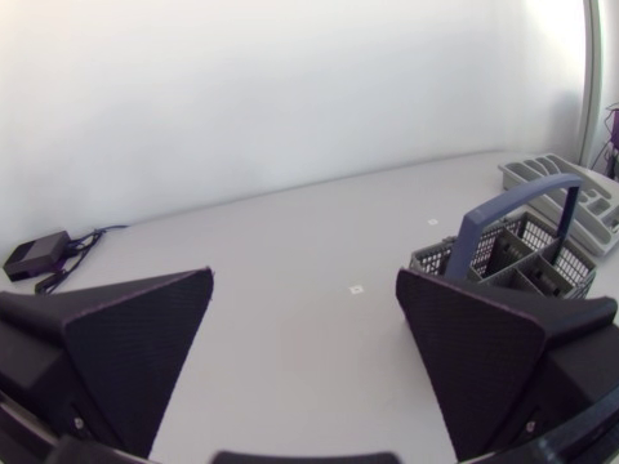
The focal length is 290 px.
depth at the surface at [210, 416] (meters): 0.28
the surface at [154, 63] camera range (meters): 0.50
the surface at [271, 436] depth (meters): 0.26
